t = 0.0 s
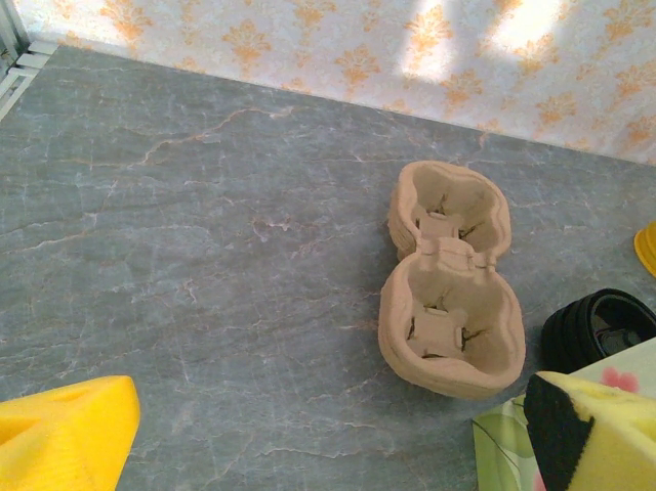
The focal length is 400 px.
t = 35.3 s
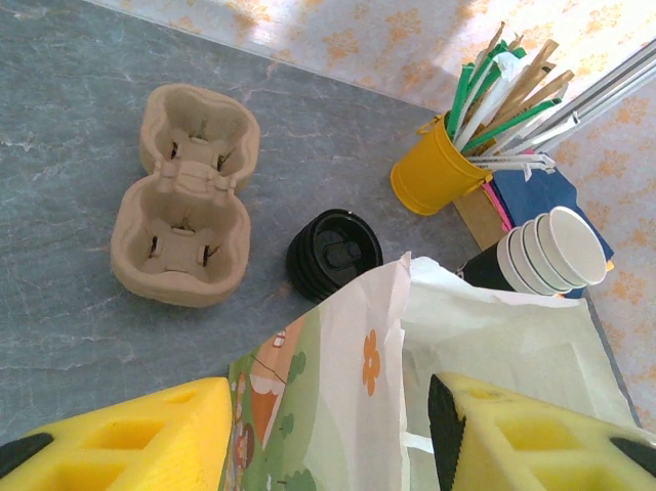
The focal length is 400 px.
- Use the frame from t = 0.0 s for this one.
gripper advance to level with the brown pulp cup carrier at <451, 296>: 9 inches
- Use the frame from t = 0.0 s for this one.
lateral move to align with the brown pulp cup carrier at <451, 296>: right by 4 inches
